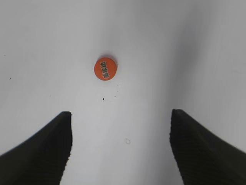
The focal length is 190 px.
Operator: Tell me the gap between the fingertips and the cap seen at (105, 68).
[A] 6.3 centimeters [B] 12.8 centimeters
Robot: [B]
